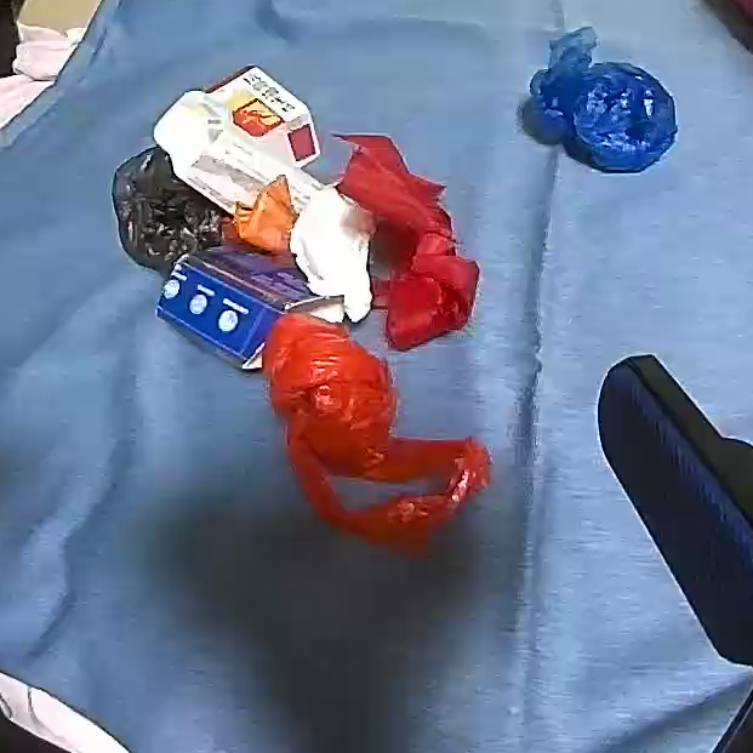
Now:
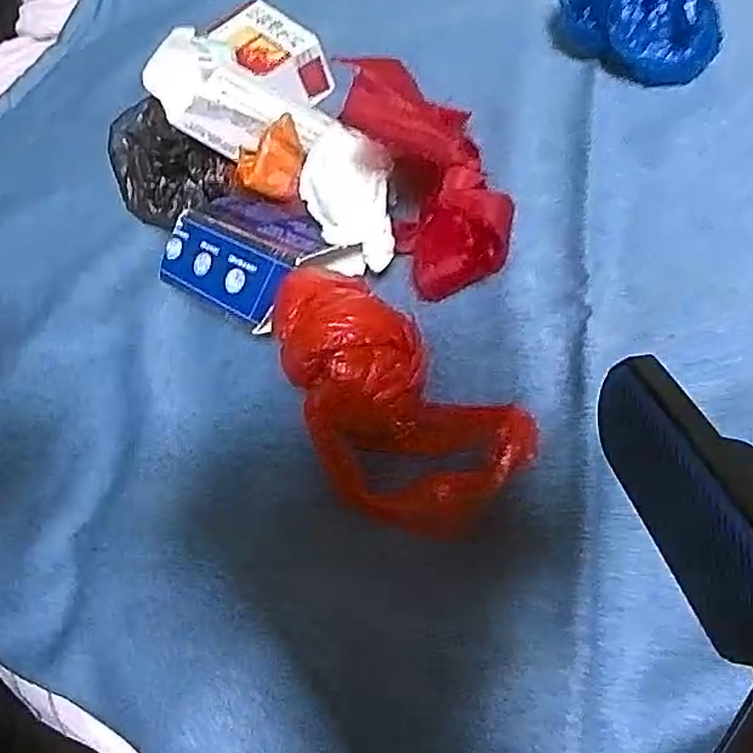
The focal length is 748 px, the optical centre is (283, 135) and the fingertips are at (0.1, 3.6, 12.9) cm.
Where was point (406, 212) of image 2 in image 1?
[383, 271]
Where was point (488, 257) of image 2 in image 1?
[453, 315]
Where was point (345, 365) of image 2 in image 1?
[328, 398]
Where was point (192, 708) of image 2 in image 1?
[172, 701]
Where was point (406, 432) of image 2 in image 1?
[376, 460]
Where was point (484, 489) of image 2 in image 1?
[443, 511]
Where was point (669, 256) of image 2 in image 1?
[614, 323]
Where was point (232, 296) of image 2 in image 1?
[224, 334]
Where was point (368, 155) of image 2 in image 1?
[354, 219]
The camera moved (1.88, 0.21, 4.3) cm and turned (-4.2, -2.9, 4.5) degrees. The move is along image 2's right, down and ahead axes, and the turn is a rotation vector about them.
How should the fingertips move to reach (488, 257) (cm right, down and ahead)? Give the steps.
Same point in image 1: (453, 315)
Lens distortion: too large to triangulate
Depth ≈ 33.1 cm
Right of the camera ≈ 9.4 cm
Down from the camera ≈ 5.6 cm
Offset = (right, down, depth) - fingertips = (9.4, 5.6, 33.1) - (0.1, 3.6, 12.9) = (9.3, 2.0, 20.2) cm
Between the fingers? no
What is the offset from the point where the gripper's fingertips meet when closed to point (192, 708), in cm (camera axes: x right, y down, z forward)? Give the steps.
Same point in image 1: (172, 701)
Lens distortion: large, but it mostly cancels out here
Without the rotation = (172, 701) rotated by (4.2, 2.9, -4.5) degrees = (255, 622)
Disparity in y = 622 - 708 = -86 px
Pixels from centre = 622 - 135 = 487 px
Depth = (focal length · move down - pixels from centre · move ahead) / disparity = (748 · 0.21 - 487 · 4.3) / (-86) = (157.08 - 2094.1) / (-86) = -1937.02 / (-86) = 22.5 cm
Right of the camera ≈ -3.5 cm
Down from the camera ≈ 22.2 cm
Offset = (right, down, depth) - fingertips = (-3.5, 22.2, 22.5) - (0.1, 3.6, 12.9) = (-3.6, 18.6, 9.6) cm
Between the fingers? no
